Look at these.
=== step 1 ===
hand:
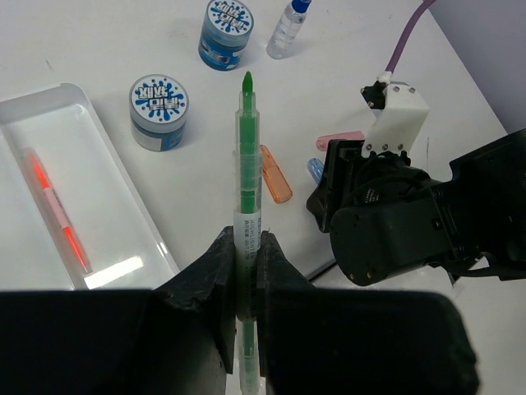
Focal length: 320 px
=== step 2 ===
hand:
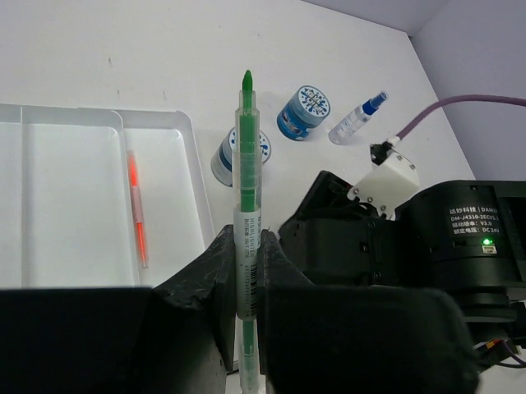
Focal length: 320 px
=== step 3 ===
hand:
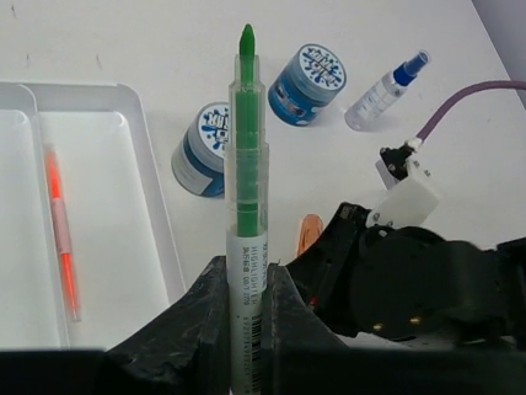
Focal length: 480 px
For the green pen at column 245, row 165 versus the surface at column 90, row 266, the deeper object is the surface at column 90, row 266.
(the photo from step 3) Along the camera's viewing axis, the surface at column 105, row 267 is 39.7 cm out.
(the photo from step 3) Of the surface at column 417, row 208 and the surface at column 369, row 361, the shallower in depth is the surface at column 369, row 361.
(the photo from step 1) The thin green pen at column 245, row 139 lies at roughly 10.2 cm from the camera.
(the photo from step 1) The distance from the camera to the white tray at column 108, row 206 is 36.5 cm.
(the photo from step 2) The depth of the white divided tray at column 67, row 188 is 36.8 cm.
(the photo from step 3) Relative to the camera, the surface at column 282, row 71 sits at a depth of 54.7 cm.
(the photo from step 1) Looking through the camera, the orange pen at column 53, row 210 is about 34.0 cm away.
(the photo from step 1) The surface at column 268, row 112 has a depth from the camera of 47.4 cm.
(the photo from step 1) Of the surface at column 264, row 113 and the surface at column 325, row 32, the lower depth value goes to the surface at column 264, row 113.
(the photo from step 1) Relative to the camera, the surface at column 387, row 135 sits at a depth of 29.7 cm.
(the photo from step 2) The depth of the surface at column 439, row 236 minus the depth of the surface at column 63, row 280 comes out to -13.9 cm.
